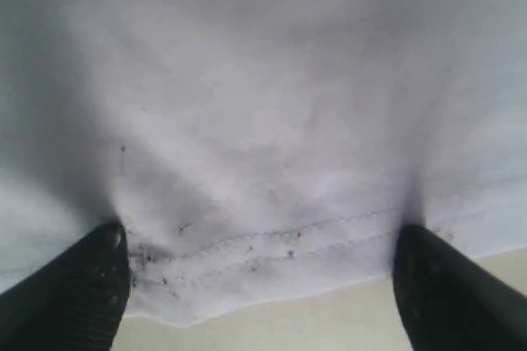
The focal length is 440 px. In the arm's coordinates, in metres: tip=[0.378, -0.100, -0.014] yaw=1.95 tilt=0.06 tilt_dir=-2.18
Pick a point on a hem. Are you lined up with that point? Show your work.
Hem: pixel (277, 246)
Where the gripper would land: (260, 252)
Error right in the picture ≈ 0.005 m
Error up in the picture ≈ 0.001 m
Picture right, in the arm's axes = (cos(yaw), sin(yaw)) = (cos(1.95), sin(1.95)) = (-0.370, 0.929)
Picture up, in the arm's axes = (-sin(yaw), cos(yaw)) = (-0.929, -0.370)
Move = error right × picture right + error up × picture up = 0.005 × (-0.370, 0.929) + 0.001 × (-0.929, -0.370) = (-0.003, 0.004) m
Target = tip + move = (0.378, -0.100) + (-0.003, 0.004) = (0.375, -0.096) m
Length of the move = √((-0.003)² + 0.004²) = 0.005 m
Lined up (within 0.02 m)? 0.005 < 0.02, so yes
